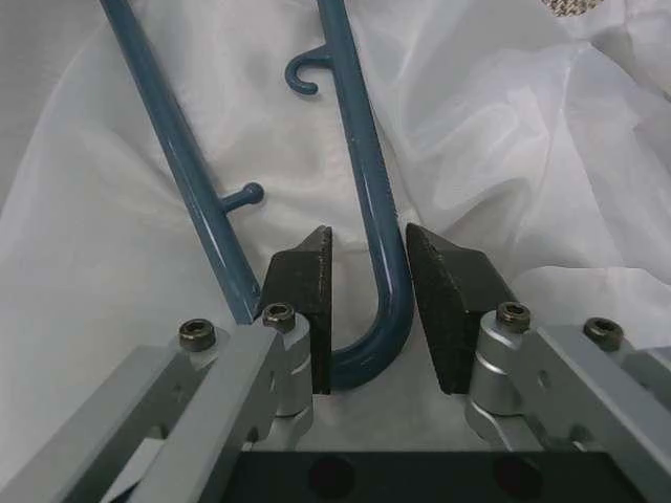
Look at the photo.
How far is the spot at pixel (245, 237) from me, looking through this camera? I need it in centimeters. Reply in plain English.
Along the camera's viewing axis, the spot at pixel (245, 237) is 16.2 centimeters out.

